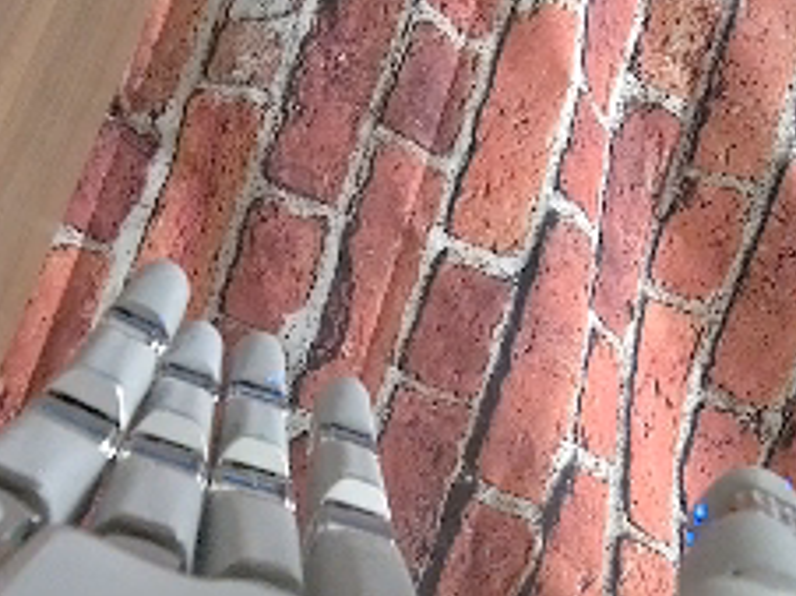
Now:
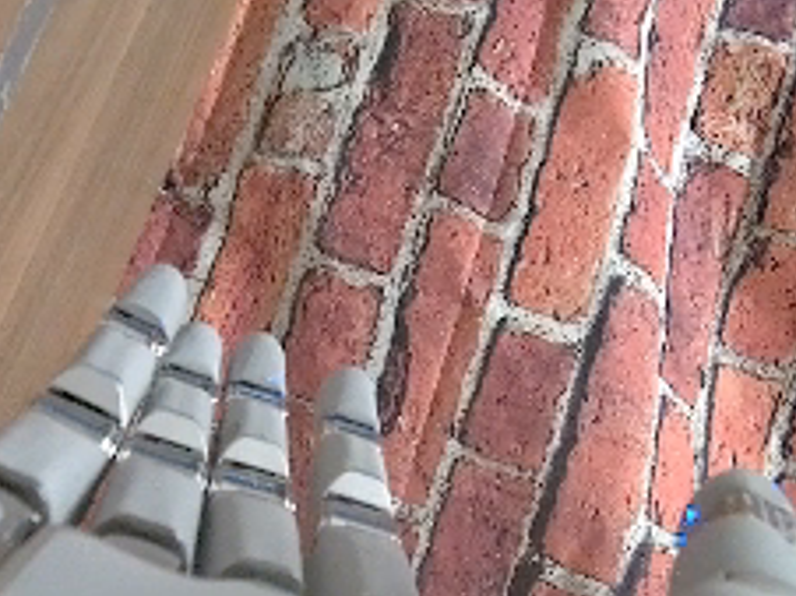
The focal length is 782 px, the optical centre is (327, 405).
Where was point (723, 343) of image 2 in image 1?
[652, 279]
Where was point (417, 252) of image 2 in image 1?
[361, 184]
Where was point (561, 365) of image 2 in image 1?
[498, 296]
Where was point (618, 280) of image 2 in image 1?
[553, 215]
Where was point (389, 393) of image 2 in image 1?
[334, 324]
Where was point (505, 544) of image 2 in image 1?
[441, 465]
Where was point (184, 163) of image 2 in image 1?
[131, 89]
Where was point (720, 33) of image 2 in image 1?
out of view
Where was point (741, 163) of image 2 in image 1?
[674, 104]
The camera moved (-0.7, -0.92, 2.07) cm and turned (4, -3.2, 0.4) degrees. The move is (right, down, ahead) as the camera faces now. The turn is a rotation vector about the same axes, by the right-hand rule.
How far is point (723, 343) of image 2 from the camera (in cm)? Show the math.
In image 1: (652, 279)
Lens distortion: small, but non-square pixels can throw off triangulation
Depth by eye ≈ 61.3 cm
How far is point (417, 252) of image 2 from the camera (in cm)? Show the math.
In image 1: (361, 184)
Lens distortion: small, but non-square pixels can throw off triangulation
Depth by eye ≈ 54.7 cm
